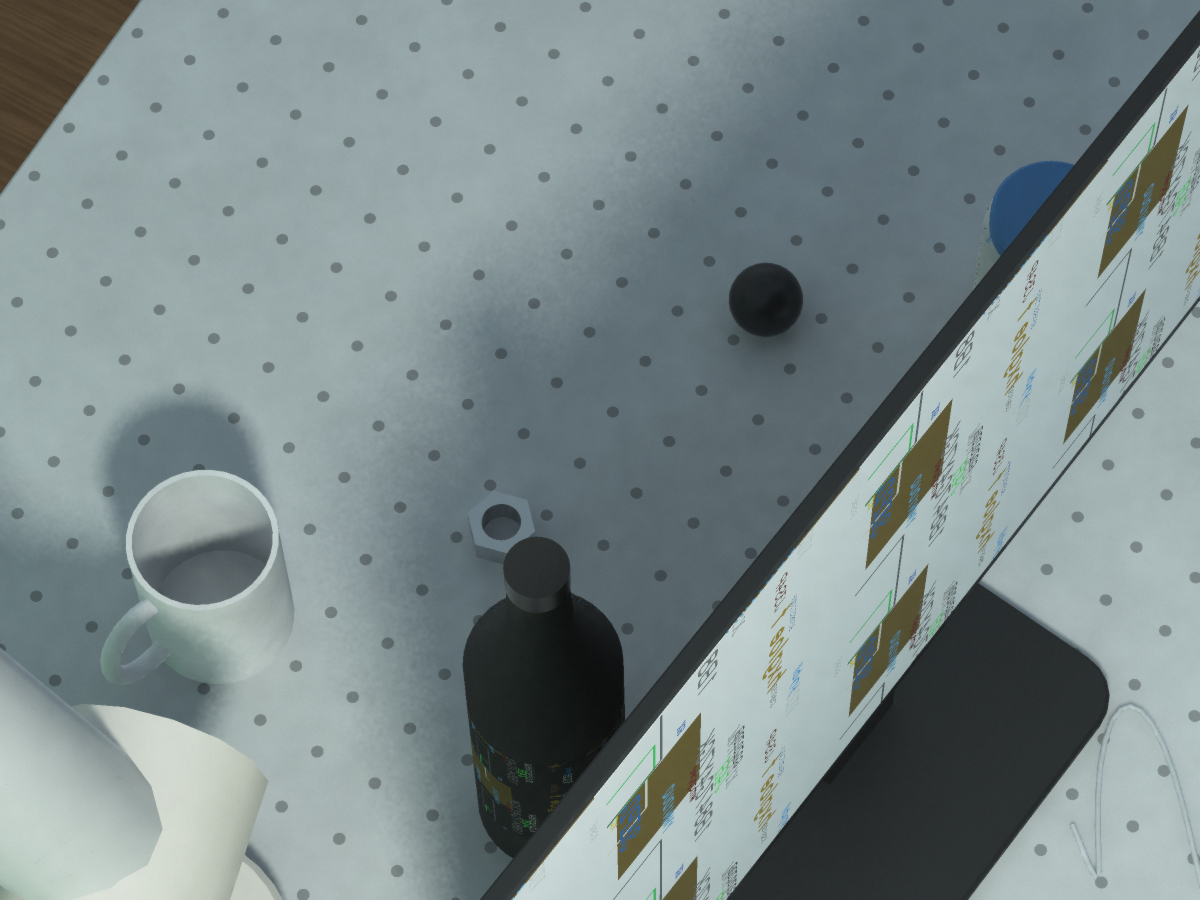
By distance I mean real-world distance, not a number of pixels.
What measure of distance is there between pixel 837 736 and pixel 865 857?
119 millimetres

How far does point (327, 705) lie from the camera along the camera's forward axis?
2.19 meters

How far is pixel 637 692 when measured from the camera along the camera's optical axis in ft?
7.18

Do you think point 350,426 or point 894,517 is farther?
point 350,426

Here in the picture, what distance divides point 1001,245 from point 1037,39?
222 mm

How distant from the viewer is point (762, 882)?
7.006ft

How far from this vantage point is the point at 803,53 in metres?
2.35

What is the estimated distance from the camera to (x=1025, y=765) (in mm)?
2160

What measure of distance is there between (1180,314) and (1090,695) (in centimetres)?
20.1

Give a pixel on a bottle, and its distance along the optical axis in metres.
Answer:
[538,692], 1.961 metres

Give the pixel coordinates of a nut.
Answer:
(493, 511)

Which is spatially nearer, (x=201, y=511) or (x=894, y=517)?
(x=894, y=517)

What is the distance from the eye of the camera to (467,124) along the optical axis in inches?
91.77

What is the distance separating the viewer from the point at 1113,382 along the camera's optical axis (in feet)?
6.94

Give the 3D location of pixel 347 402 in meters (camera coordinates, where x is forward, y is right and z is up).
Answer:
(2.261, -0.135, 0.025)

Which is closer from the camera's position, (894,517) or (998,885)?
(894,517)

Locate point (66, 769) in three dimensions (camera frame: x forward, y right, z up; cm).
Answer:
(186.2, -23.4, -14.0)

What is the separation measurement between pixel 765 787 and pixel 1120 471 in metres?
0.36

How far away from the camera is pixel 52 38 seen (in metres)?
3.45
